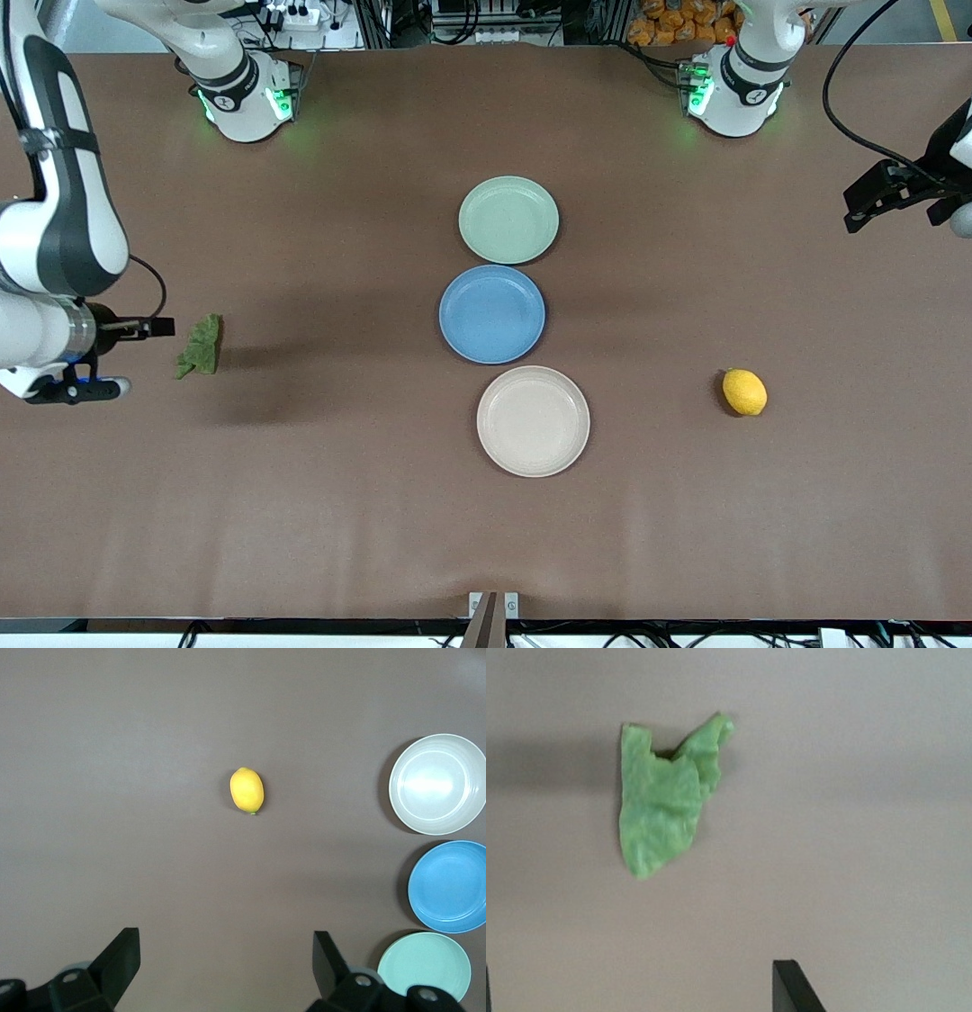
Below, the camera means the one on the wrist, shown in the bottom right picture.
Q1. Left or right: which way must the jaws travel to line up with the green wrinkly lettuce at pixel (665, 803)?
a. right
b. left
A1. a. right

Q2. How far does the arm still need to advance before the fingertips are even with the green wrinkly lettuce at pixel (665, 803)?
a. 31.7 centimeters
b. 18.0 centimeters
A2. b. 18.0 centimeters

